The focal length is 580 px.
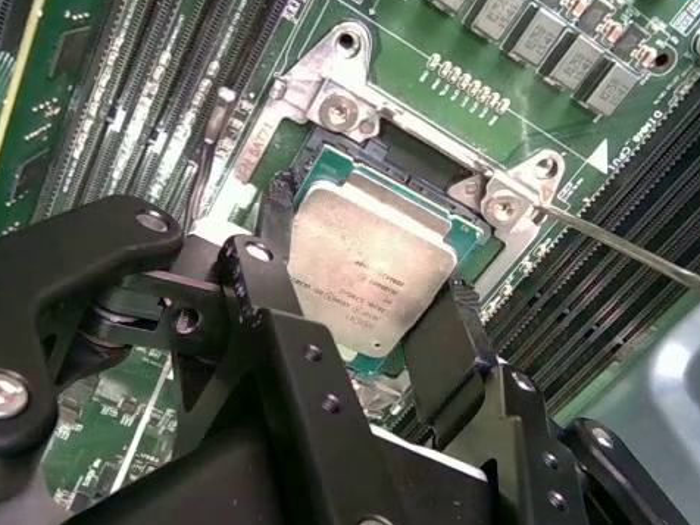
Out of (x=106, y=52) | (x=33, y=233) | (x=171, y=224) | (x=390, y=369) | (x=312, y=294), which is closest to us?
(x=33, y=233)

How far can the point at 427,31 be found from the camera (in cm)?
13.0

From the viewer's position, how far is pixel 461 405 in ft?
0.41

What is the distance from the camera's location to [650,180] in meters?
0.14

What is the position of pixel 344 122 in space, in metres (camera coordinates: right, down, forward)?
(-0.001, -0.031, 0.133)

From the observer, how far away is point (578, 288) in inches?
6.26

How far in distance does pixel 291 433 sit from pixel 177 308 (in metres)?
0.04

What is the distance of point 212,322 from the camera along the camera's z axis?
10.6 cm

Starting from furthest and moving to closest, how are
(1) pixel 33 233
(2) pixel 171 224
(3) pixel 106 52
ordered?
(3) pixel 106 52 > (2) pixel 171 224 > (1) pixel 33 233

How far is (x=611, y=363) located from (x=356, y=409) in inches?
4.73

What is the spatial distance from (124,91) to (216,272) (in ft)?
0.17

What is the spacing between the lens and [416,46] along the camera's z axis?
13.1 centimetres

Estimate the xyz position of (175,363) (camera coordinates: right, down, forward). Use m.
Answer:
(-0.033, 0.019, 0.107)

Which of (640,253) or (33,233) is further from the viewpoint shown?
(640,253)

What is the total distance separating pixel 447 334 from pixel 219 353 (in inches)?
2.30

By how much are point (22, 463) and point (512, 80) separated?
0.12 meters

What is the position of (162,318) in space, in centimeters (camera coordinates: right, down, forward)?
(-3.4, 1.0, 10.3)

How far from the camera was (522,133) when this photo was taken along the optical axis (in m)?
0.14

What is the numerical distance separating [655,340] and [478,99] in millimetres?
90

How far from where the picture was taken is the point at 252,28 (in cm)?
12.7

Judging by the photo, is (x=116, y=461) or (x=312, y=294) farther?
(x=116, y=461)

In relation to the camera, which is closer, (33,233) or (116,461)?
(33,233)

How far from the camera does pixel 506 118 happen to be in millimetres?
139
